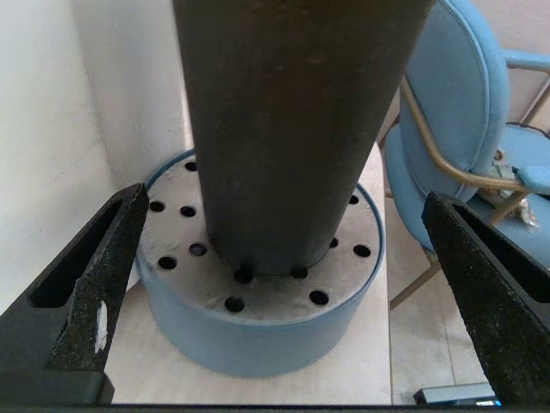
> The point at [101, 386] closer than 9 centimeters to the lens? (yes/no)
yes
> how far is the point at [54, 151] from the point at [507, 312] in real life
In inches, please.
Straight line: 5.3 inches.
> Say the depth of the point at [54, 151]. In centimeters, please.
Close to 11.8 centimeters.
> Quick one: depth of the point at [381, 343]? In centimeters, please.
Close to 20.1 centimeters.
